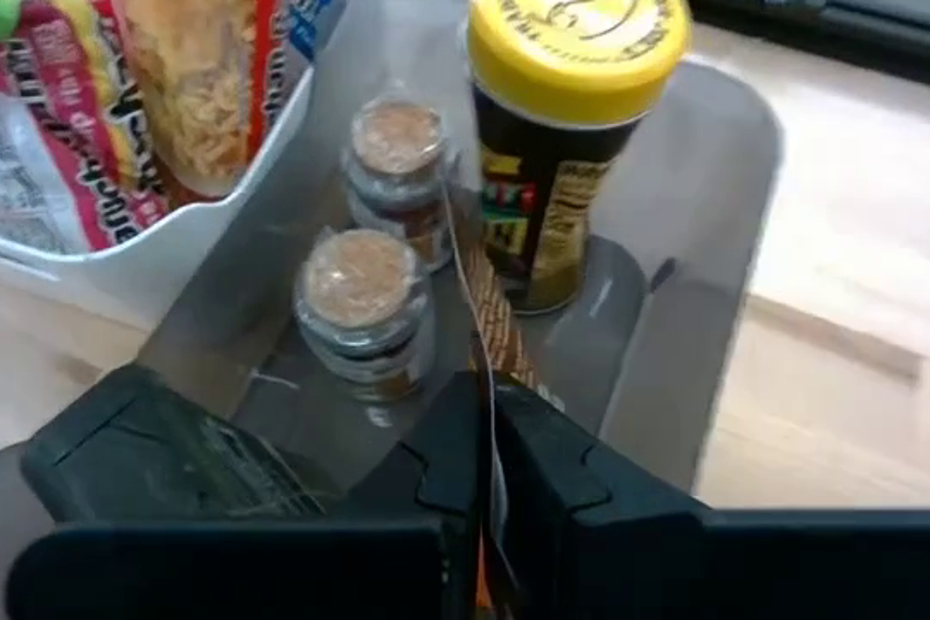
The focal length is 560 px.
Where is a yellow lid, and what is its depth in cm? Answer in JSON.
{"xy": [572, 59], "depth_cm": 11.2}
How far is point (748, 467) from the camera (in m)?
0.19
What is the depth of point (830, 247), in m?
0.23
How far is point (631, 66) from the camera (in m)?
0.11
